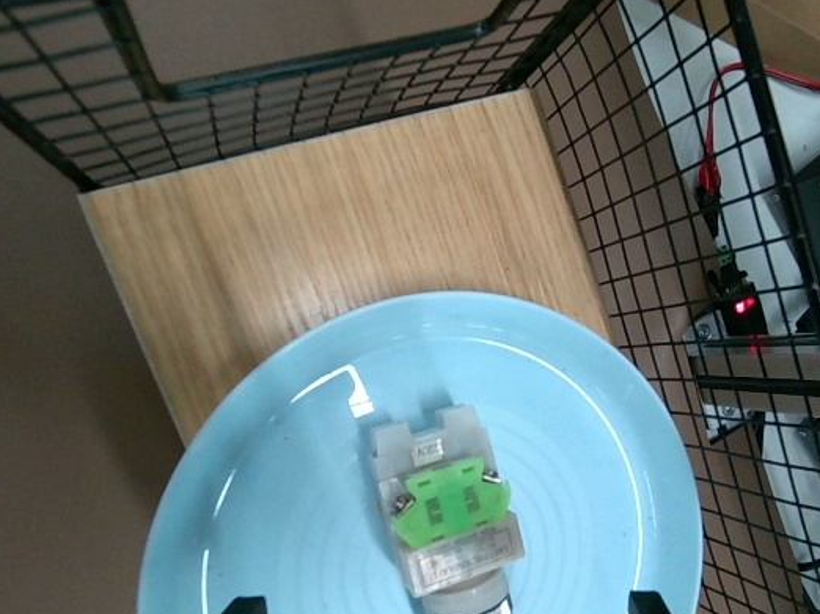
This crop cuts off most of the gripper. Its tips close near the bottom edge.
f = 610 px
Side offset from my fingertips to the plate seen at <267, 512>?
0.058 m to the left
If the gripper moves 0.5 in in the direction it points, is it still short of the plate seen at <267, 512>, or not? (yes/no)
yes
